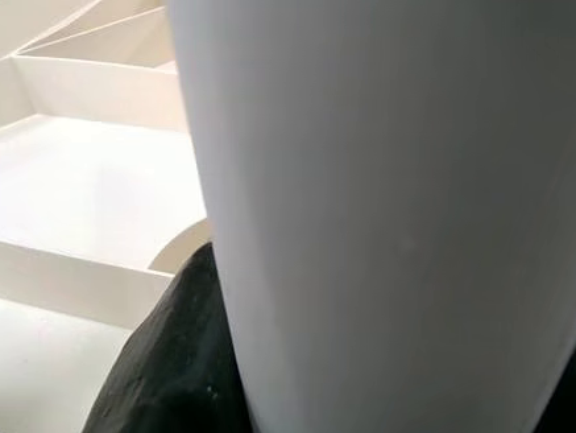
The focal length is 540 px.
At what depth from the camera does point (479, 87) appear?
0.042 meters

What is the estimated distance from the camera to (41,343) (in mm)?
158

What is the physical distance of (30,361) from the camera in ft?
0.505

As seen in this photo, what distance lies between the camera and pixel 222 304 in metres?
0.068

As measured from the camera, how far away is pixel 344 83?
43 mm

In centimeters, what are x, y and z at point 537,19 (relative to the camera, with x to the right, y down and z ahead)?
(1.9, -1.5, 3.9)

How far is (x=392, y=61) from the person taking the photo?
0.041 m

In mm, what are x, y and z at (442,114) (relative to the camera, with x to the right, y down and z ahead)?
(13, -9, 44)

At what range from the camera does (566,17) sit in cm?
3.8

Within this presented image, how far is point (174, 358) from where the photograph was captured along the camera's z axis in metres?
0.062

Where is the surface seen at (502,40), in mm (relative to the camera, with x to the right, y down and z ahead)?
(17, -14, 40)

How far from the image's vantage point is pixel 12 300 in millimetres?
169
